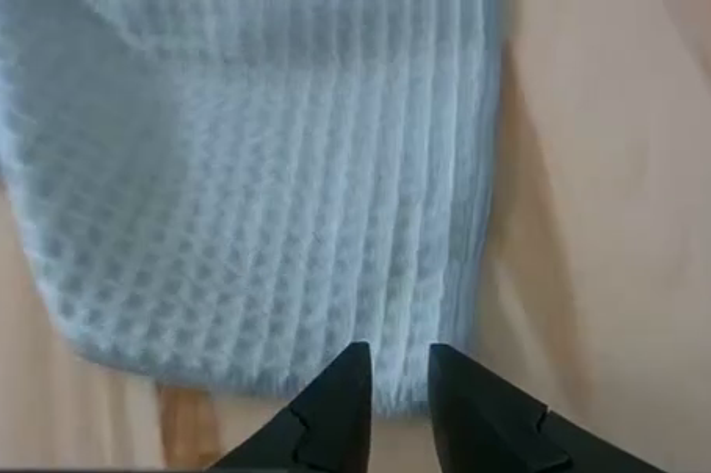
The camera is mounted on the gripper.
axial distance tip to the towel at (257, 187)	0.055 meters
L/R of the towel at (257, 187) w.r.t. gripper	Left
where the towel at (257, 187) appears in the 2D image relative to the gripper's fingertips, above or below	Above
